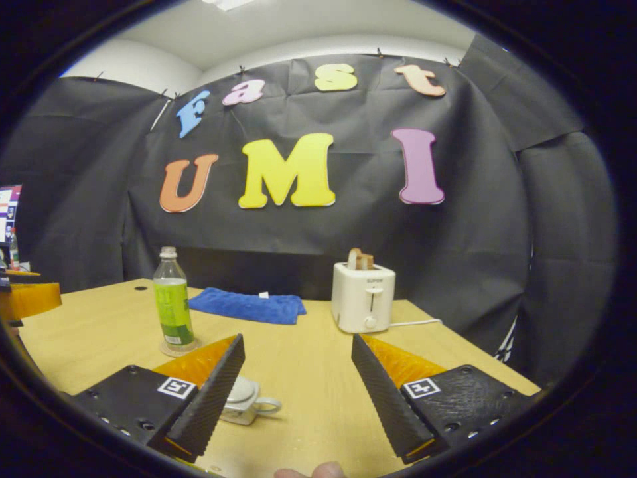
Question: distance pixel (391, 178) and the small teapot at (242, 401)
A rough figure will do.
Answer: A straight line from pixel (391, 178) to the small teapot at (242, 401) would be 76 centimetres long.

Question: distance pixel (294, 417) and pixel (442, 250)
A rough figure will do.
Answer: A straight line from pixel (294, 417) to pixel (442, 250) would be 71 centimetres long.

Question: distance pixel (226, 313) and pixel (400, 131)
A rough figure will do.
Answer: A straight line from pixel (226, 313) to pixel (400, 131) would be 89 centimetres long.

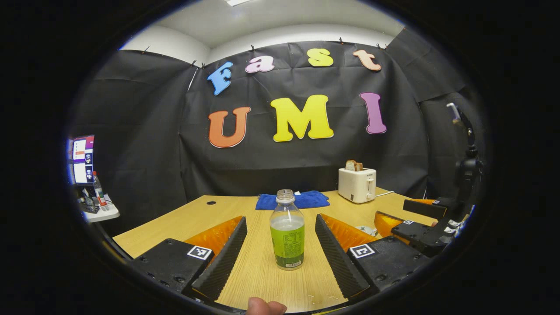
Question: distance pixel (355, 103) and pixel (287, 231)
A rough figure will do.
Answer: A straight line from pixel (355, 103) to pixel (287, 231) would be 84 centimetres long.

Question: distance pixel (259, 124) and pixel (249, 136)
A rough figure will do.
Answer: A straight line from pixel (259, 124) to pixel (249, 136) would be 9 centimetres long.

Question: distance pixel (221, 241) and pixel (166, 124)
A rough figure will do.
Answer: A straight line from pixel (221, 241) to pixel (166, 124) would be 93 centimetres long.

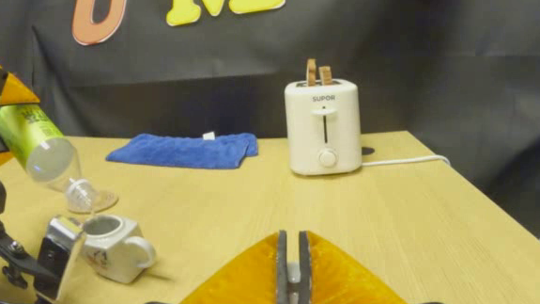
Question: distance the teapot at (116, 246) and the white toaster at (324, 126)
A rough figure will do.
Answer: A straight line from the teapot at (116, 246) to the white toaster at (324, 126) would be 38 centimetres long.

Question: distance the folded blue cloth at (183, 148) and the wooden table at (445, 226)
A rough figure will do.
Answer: A straight line from the folded blue cloth at (183, 148) to the wooden table at (445, 226) would be 59 centimetres long.

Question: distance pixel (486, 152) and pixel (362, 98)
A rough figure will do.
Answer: A straight line from pixel (486, 152) to pixel (362, 98) would be 37 centimetres long.

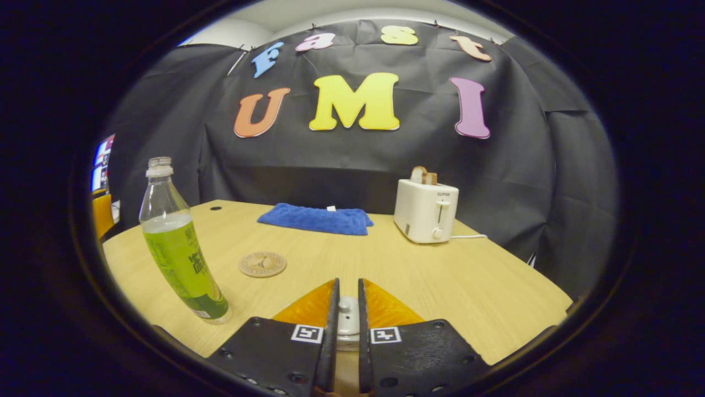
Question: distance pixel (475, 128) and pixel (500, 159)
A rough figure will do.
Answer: A straight line from pixel (475, 128) to pixel (500, 159) would be 19 centimetres long.

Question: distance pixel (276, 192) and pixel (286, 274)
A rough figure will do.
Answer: A straight line from pixel (276, 192) to pixel (286, 274) would be 65 centimetres long.

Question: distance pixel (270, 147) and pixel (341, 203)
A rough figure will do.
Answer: A straight line from pixel (270, 147) to pixel (341, 203) would be 48 centimetres long.

